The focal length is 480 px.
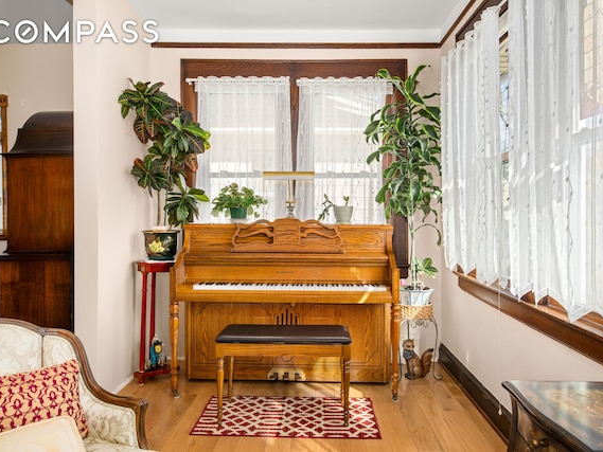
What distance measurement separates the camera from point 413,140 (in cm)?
368

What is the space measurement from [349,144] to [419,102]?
0.73m

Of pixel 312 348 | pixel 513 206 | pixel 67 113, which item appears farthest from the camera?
pixel 67 113

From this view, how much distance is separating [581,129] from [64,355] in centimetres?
212

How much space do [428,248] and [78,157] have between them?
286cm

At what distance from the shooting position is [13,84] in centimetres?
469

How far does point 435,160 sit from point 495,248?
1.26 m

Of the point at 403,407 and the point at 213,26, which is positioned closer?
the point at 403,407

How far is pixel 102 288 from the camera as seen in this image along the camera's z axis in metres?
3.21

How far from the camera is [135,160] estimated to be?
3.74 meters

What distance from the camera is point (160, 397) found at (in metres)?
3.34

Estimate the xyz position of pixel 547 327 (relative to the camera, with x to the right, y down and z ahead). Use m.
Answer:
(1.13, 0.47, 2.16)

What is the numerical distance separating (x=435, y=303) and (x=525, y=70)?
249 cm

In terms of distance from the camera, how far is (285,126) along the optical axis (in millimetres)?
4190

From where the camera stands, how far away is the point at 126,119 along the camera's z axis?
3.65m

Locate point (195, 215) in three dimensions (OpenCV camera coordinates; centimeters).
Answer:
(-89, -9, 401)

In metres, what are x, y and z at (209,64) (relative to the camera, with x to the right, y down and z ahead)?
(-0.82, -1.44, 4.23)

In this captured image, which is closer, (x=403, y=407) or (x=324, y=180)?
(x=403, y=407)

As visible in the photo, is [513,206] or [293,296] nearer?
[513,206]

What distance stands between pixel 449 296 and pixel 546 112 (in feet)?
7.33

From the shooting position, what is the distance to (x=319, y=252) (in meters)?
3.48

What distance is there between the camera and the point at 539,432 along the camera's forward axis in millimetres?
1345

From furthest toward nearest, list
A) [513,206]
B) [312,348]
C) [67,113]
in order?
1. [67,113]
2. [312,348]
3. [513,206]
